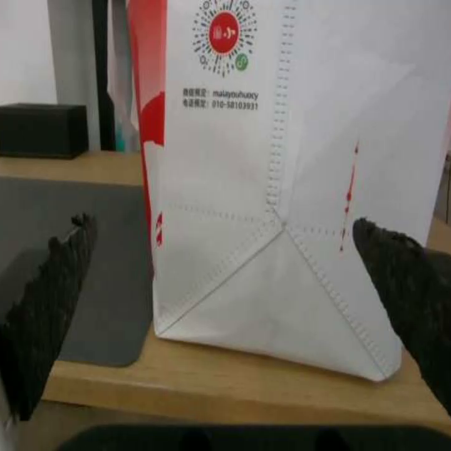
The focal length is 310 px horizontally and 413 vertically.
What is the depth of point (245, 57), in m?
0.21
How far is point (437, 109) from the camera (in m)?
0.19
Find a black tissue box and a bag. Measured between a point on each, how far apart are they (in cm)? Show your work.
Black tissue box: pixel (39, 130), depth: about 76.3 cm
Bag: pixel (293, 116), depth: about 20.6 cm
Gap in the image plane: about 47.6 cm
Depth gap = 76.3 - 20.6 = 55.7 cm
Distance = sqrt(gap in the image plane^2 + depth gap^2) = sqrt(47.6^2 + 55.7^2) = 73.3 cm
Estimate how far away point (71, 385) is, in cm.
25.1
